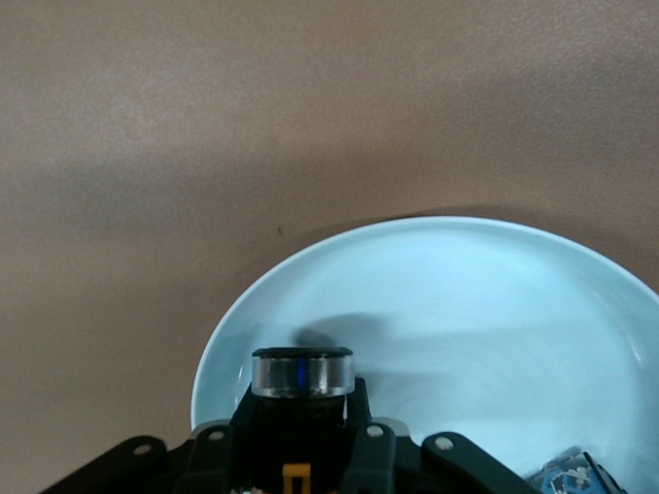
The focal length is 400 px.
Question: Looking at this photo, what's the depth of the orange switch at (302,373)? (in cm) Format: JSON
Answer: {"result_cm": 12.5}

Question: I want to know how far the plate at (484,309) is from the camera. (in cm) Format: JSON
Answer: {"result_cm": 13.8}

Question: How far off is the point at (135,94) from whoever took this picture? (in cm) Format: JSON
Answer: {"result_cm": 13.5}

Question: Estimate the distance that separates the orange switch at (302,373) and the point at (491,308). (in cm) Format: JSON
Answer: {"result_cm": 6.8}

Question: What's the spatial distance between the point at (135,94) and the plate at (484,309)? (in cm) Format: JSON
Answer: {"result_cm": 14.1}

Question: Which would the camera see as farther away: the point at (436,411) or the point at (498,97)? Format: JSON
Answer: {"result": "point at (436,411)"}

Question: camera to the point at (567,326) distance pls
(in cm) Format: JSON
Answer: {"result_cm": 13.6}

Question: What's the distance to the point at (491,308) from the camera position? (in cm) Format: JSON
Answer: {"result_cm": 13.7}

